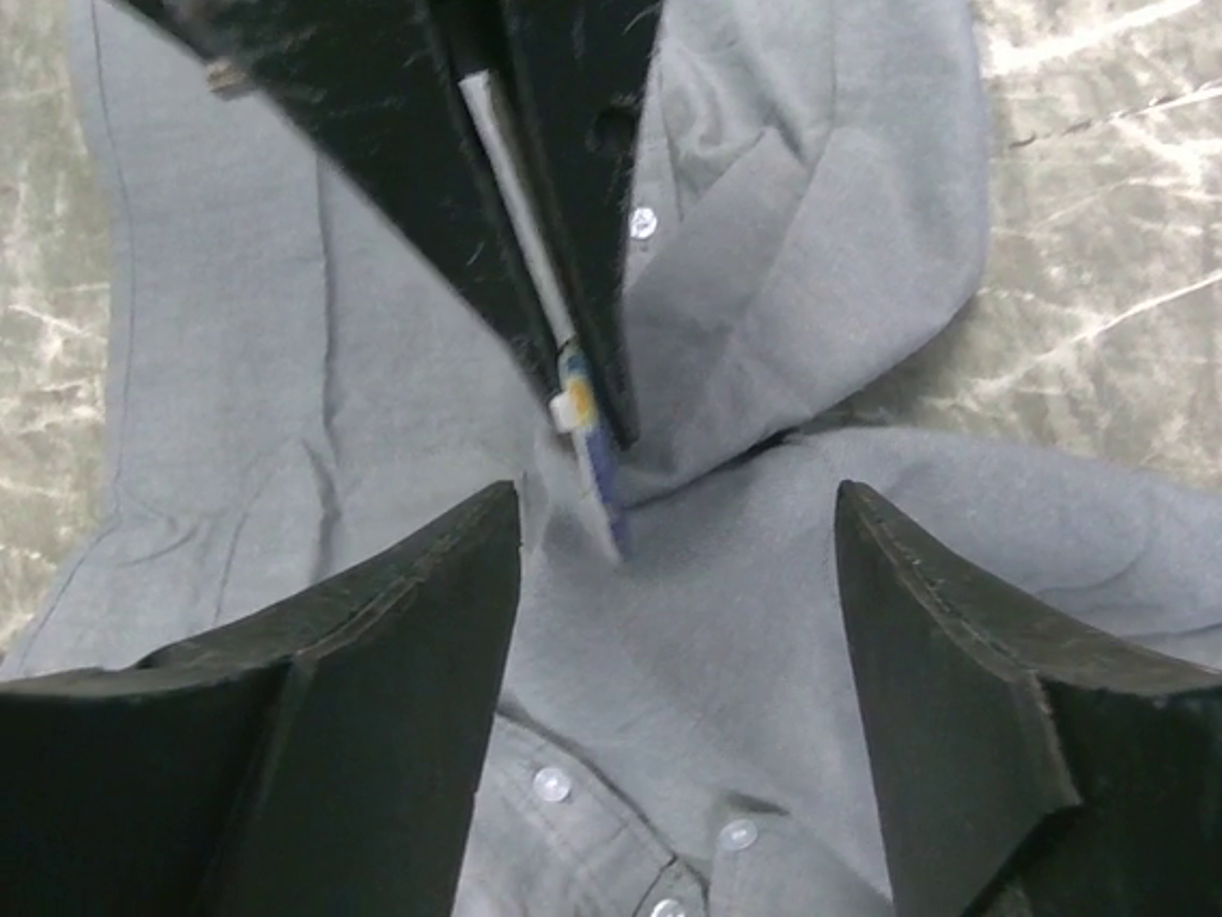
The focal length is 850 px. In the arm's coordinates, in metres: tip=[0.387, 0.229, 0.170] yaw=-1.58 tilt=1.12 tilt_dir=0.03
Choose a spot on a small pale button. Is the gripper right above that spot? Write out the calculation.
Small pale button: at (551, 786)
Going straight down, the gripper lands at: (729, 556)
Error right in the image: about -0.055 m
Error up in the image: about -0.074 m
Image right, in the arm's axes = (cos(yaw), sin(yaw)) = (cos(-1.58), sin(-1.58)) = (-0.009, -1.000)
Image up, in the arm's axes = (-sin(yaw), cos(yaw)) = (1.000, -0.009)
Move = error right * image right + error up * image up = -0.055 * (-0.009, -1.000) + (-0.074) * (1.000, -0.009) = (-0.074, 0.056) m
Goal = tip + move = (0.387, 0.229) + (-0.074, 0.056) = (0.313, 0.285) m
Distance to move = sqrt((-0.074)^2 + 0.056^2) = 0.093 m
Lined up (within 0.02 m)? 0.093 >= 0.02, so no
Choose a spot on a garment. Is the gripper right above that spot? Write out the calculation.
Garment: at (308, 394)
Going straight down, the gripper lands at: (729, 556)
Error right in the image: about -0.164 m
Error up in the image: about 0.060 m
Image right, in the arm's axes = (cos(yaw), sin(yaw)) = (cos(-1.58), sin(-1.58)) = (-0.009, -1.000)
Image up, in the arm's axes = (-sin(yaw), cos(yaw)) = (1.000, -0.009)
Move = error right * image right + error up * image up = -0.164 * (-0.009, -1.000) + 0.060 * (1.000, -0.009) = (0.061, 0.163) m
Goal = tip + move = (0.387, 0.229) + (0.061, 0.163) = (0.448, 0.392) m
Distance to move = sqrt(0.061^2 + 0.163^2) = 0.174 m
Lined up (within 0.02 m)? 0.174 >= 0.02, so no
